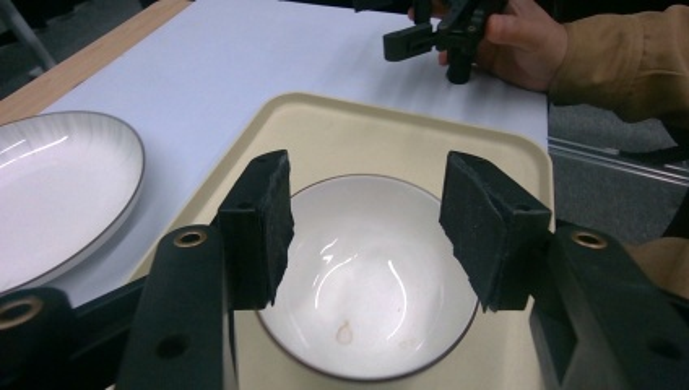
In camera coordinates, the spot at pixel [514, 62] has a depth of 14.1 in.
Comparing how far the spot at pixel [155, 247] and the spot at pixel [618, 101] are from the camera, the farther is the spot at pixel [618, 101].
Subtracting the depth of the spot at pixel [272, 145] from that of the spot at pixel [454, 80] gives 2.3 in.
The z-distance from the camera to the spot at pixel [668, 96] is 12.8 in.
From the viewpoint of this photo, the spot at pixel [25, 212] is 11.1 in away.
The distance of the spot at pixel [25, 212] from the spot at pixel [618, 101] is about 21.5 in.
